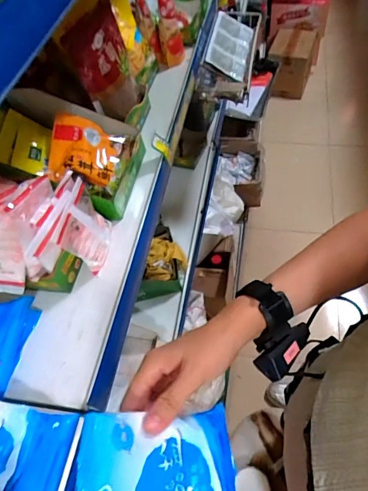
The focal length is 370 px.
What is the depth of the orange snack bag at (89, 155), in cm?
63.4
